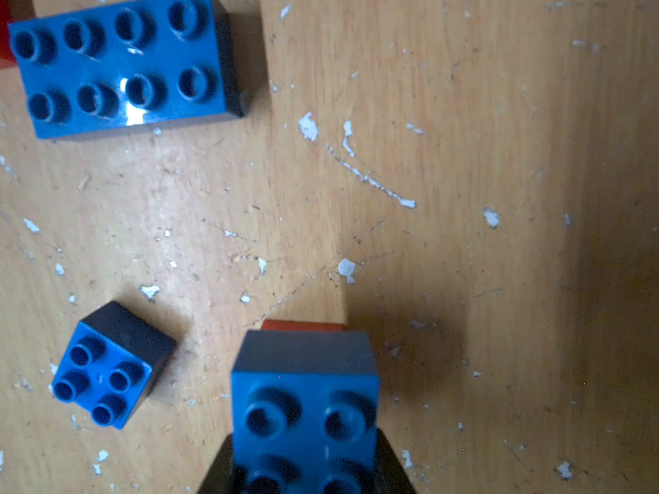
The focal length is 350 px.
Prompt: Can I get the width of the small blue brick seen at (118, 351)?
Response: 1.3 inches

